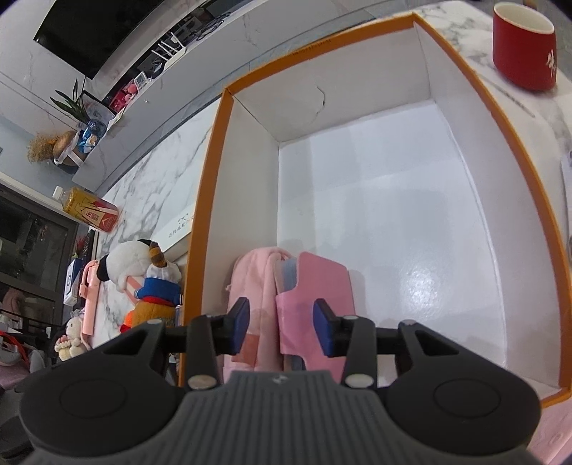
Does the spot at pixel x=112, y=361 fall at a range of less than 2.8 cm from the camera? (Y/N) N.
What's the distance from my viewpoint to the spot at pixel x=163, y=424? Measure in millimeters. 42 mm.
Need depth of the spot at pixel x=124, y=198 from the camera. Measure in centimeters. 56.1 cm.
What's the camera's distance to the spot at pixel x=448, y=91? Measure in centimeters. 18.6 cm.
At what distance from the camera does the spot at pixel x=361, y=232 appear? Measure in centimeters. 24.3 cm.
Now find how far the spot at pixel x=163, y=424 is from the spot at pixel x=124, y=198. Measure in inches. 25.7 in.
